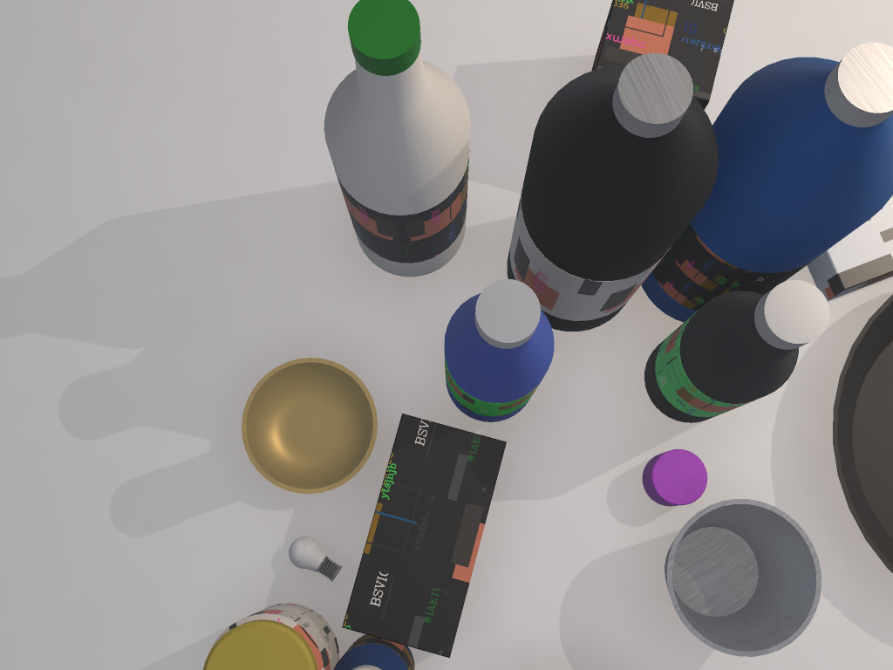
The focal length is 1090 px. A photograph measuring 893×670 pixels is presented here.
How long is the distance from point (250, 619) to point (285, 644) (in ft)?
0.102

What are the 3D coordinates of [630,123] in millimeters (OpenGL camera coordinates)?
(74, 86, -442)

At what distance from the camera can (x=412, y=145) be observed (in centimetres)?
53.0

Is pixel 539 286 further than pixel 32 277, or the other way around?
pixel 32 277

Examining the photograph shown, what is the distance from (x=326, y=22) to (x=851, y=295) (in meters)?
0.410

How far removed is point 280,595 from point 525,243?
0.284 m

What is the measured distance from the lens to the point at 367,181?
55.4cm

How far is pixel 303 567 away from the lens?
69.5 cm

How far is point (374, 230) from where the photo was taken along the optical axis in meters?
0.640

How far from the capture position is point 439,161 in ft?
1.802

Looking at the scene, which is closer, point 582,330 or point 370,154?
point 370,154

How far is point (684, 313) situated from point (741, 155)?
0.225 m

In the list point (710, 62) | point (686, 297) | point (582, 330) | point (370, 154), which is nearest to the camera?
point (370, 154)

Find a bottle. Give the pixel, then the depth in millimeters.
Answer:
(734,351), 557 millimeters

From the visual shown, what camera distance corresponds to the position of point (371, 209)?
59.6 cm

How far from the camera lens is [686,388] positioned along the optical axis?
2.066ft

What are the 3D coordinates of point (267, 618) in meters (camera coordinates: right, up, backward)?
(-0.101, -0.160, -0.614)

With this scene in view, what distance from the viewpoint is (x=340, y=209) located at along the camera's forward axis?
75.1cm
